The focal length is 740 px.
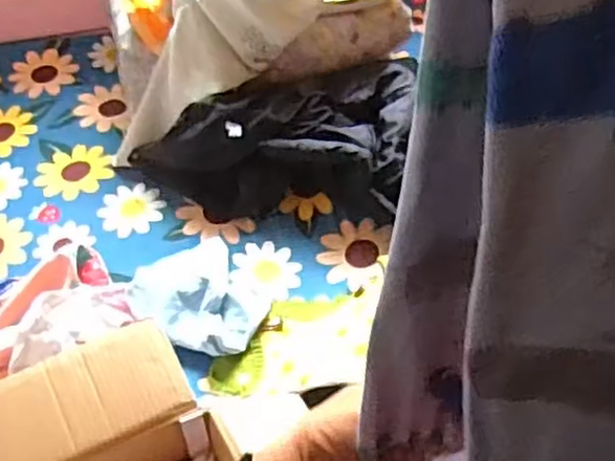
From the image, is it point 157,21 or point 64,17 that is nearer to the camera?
point 157,21

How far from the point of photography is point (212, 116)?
1391 millimetres

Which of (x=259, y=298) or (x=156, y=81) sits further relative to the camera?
(x=156, y=81)

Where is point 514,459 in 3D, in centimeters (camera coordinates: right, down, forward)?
(7.7, 8.6, 28.0)

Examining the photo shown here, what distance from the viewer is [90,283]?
1.230 m

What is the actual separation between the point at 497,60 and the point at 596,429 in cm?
14.3

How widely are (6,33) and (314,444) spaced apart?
1.901 m

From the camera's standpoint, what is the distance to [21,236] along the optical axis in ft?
4.626

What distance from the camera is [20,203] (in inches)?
57.87

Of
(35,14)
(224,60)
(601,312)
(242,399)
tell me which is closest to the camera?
(601,312)

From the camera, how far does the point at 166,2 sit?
1384 mm

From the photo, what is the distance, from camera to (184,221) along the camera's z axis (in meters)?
1.414

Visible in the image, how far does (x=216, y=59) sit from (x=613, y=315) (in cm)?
122.1

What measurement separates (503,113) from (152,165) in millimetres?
1320

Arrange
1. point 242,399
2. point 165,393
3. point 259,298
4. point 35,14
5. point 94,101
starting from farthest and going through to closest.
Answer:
point 35,14, point 94,101, point 259,298, point 242,399, point 165,393

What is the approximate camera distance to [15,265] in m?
1.349

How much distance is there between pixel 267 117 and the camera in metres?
1.402

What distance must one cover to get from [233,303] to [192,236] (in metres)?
0.219

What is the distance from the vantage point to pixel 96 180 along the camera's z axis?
4.891 ft

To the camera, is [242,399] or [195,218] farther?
[195,218]

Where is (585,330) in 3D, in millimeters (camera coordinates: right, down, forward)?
(88, 32, 239)

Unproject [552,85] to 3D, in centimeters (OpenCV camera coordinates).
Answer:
(6.2, -3.7, 18.9)

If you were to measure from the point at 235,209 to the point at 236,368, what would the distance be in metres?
0.359
